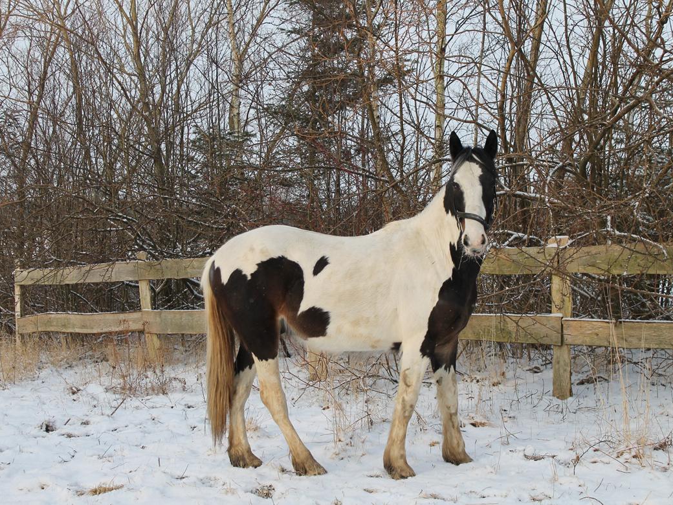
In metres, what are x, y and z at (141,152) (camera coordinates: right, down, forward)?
(-3.03, -1.55, 8.60)

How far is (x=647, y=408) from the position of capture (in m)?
3.66

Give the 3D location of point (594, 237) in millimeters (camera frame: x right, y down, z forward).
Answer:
(2473, -146, 5312)

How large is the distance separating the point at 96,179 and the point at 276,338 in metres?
5.83

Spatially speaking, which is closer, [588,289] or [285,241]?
[285,241]

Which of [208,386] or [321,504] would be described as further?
[208,386]

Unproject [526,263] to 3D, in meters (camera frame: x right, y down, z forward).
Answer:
(1.78, 0.11, 5.20)

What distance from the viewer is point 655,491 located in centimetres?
297

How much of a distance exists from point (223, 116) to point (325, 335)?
306 inches

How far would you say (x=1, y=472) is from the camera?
11.5 feet

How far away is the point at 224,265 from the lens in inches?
148

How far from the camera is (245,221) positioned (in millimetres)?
7023

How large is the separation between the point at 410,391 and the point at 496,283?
284 centimetres

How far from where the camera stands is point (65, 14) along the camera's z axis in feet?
38.1

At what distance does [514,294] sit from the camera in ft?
19.6

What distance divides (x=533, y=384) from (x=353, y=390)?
6.15 feet

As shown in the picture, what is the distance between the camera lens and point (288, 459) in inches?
148

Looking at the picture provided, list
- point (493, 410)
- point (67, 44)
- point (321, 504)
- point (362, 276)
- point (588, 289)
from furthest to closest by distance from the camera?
1. point (67, 44)
2. point (588, 289)
3. point (493, 410)
4. point (362, 276)
5. point (321, 504)

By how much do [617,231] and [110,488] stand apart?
15.1 ft

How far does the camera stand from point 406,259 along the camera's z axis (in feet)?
11.8

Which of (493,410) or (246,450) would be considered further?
(493,410)

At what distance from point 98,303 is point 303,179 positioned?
447 cm

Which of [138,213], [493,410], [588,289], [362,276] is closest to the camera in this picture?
[362,276]
